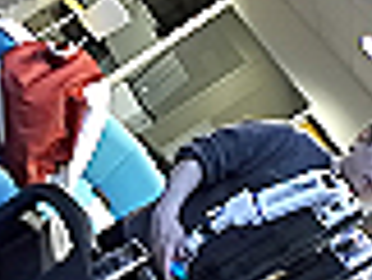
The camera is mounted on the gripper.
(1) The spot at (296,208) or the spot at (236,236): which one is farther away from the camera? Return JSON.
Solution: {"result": "spot at (236,236)"}
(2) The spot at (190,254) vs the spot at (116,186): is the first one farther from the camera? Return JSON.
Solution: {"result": false}
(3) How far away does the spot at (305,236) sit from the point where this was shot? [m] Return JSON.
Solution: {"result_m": 0.893}
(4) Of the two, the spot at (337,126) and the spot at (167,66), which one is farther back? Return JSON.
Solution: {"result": "spot at (167,66)"}
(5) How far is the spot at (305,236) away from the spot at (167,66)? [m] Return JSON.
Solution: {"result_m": 4.592}
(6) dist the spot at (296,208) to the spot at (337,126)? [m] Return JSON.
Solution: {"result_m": 3.602}
